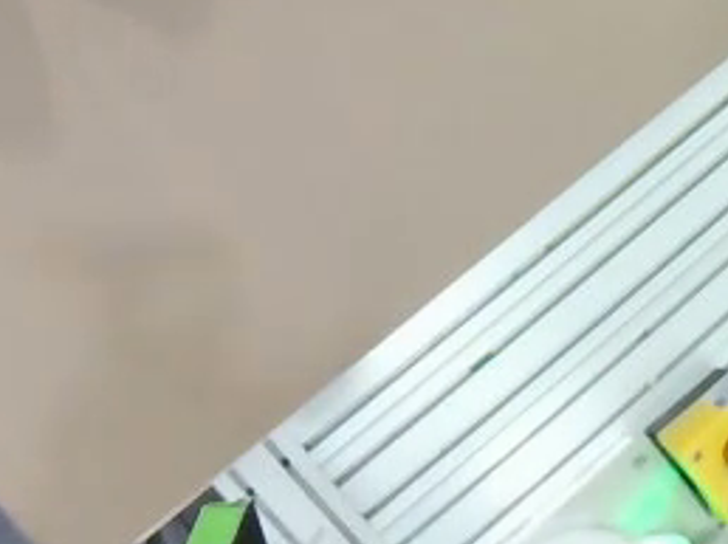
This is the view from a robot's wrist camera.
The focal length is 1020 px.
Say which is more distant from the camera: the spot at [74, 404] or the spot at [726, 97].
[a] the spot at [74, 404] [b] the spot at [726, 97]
b
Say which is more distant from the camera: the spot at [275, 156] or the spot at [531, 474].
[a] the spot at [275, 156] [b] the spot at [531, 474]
b
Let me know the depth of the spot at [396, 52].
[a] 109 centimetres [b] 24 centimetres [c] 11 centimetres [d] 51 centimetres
d
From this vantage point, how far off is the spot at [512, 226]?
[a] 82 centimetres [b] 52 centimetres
b
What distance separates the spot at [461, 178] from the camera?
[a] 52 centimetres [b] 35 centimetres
a
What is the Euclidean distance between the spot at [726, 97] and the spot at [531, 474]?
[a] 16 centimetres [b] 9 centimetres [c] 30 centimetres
c
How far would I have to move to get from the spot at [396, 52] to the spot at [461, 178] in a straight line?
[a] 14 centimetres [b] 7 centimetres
b
